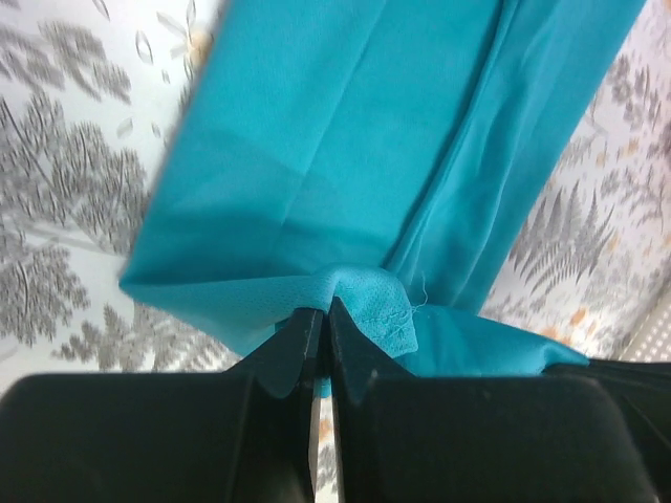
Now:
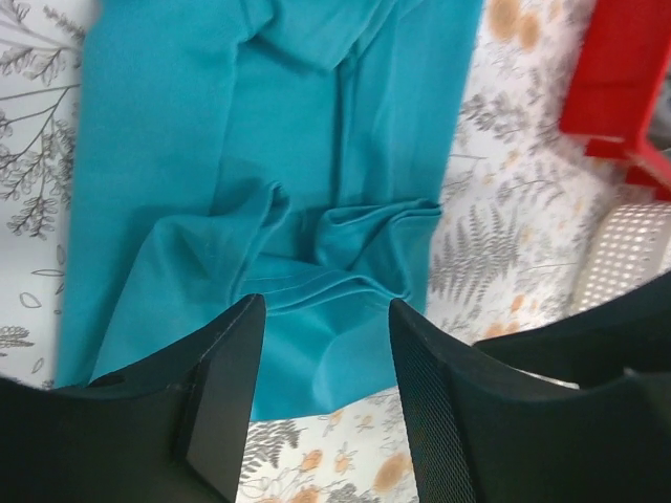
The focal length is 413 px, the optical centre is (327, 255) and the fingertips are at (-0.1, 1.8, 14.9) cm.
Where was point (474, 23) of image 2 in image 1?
out of view
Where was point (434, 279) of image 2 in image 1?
[516, 243]
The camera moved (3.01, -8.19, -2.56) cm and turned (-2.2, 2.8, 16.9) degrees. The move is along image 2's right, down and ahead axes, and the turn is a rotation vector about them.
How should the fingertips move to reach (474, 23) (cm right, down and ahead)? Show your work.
In image 1: out of view, so can't triangulate
Depth: about 28.0 cm
Right of the camera: about 10.1 cm
Down from the camera: about -16.0 cm
From the fingertips = (right, down, depth) - fingertips = (10.1, -16.0, 28.0) - (-0.1, 1.8, 14.9) = (10.2, -17.8, 13.1) cm
Would the fingertips close on that exact spot? no
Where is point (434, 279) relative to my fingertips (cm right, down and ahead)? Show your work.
In image 1: (516, 243)
Lens distortion: small
Corrected for the turn = (516, 243) rotated by (2.2, -2.8, -16.9) degrees = (479, 177)
Disparity in y = 177 - 279 = -102 px
Pixels from centre = 177 - 255 = -78 px
Depth = (focal length * move down - pixels from centre * move ahead) / disparity = (413 * (-8.19) - (-78) * (-2.56)) / (-102) = (-3382.47 - 199.68) / (-102) = -3582.15 / (-102) = 35.1 cm
Right of the camera = (x - centre x) * depth / focal length = (434 - 327) * 35.1 / 413 = 9.1 cm
Down from the camera = (y - centre y) * depth / focal length = (279 - 255) * 35.1 / 413 = 2.0 cm
From the fingertips = (right, down, depth) - fingertips = (9.1, 2.0, 35.1) - (-0.1, 1.8, 14.9) = (9.2, 0.2, 20.2) cm
Would the fingertips close on that exact spot? no
